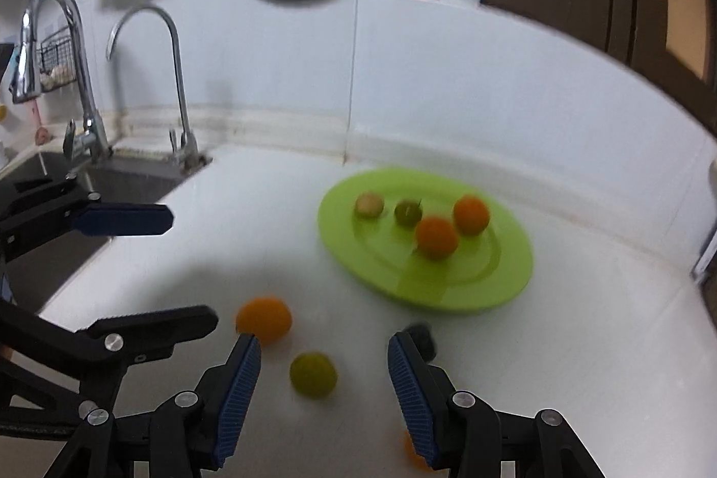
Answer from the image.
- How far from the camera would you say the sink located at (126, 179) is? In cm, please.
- About 43.5 centimeters
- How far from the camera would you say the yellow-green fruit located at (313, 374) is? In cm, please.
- About 17.2 centimeters
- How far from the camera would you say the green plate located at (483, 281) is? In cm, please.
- About 24.5 centimeters
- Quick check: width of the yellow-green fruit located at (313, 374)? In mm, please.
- About 29 millimeters
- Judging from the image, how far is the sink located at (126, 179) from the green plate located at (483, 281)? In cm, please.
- About 52.1 centimeters
